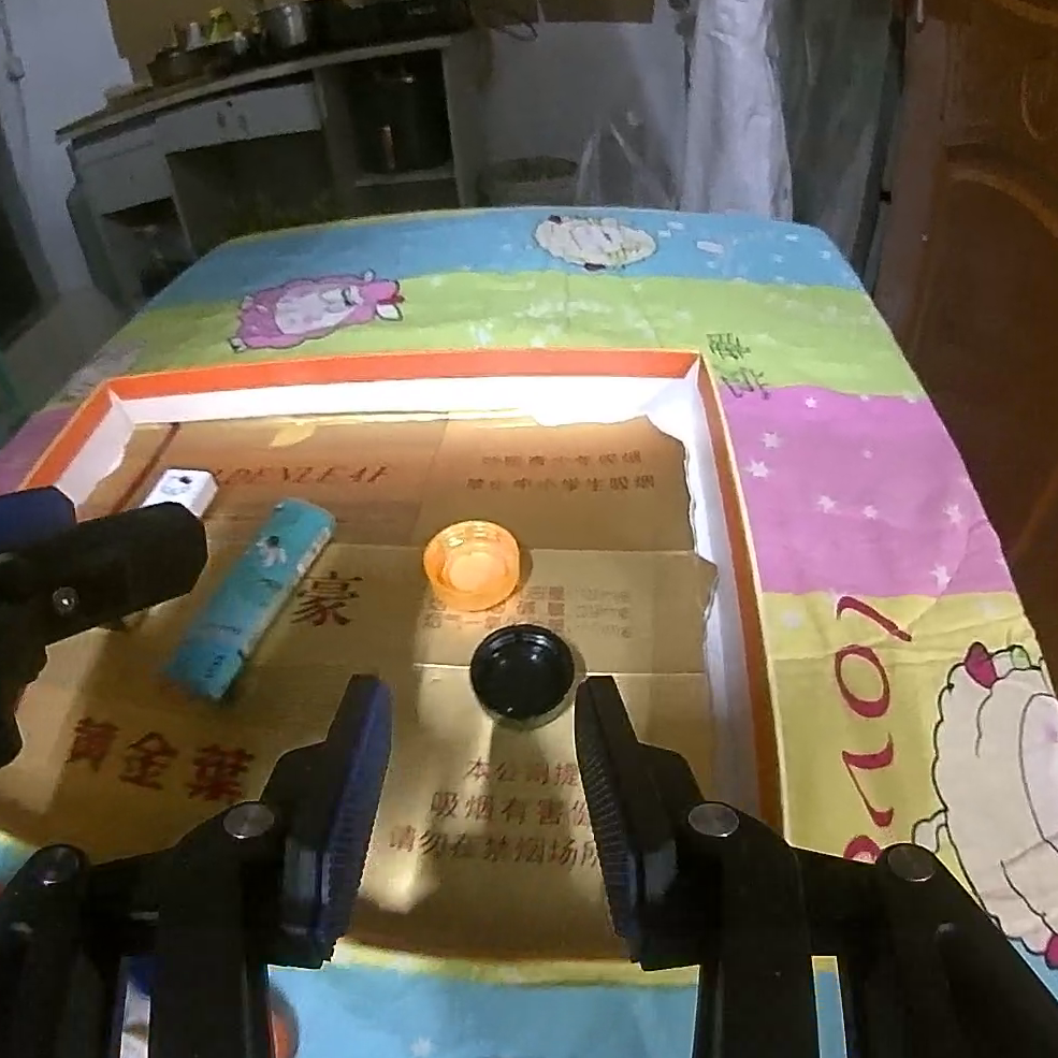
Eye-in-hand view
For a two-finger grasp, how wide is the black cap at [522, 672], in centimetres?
3.0 centimetres.
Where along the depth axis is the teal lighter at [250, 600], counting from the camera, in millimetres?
212 millimetres.
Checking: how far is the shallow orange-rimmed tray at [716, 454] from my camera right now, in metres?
0.230 metres.
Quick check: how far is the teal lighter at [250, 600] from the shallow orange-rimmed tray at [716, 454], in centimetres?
17.1 centimetres.
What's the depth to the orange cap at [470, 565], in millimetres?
217 millimetres.
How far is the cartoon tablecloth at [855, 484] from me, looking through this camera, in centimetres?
24.8 centimetres.
